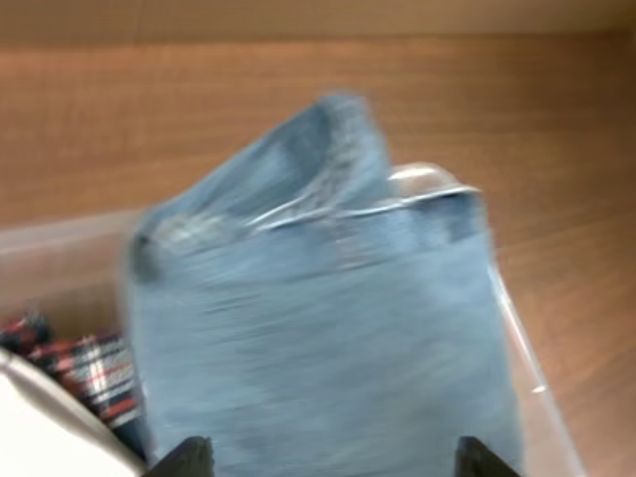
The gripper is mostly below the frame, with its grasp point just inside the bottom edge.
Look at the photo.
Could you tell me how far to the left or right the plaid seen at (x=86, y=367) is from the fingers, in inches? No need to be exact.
Close to 4 inches left.
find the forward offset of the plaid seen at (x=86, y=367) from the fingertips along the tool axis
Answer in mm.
Approx. 116 millimeters.
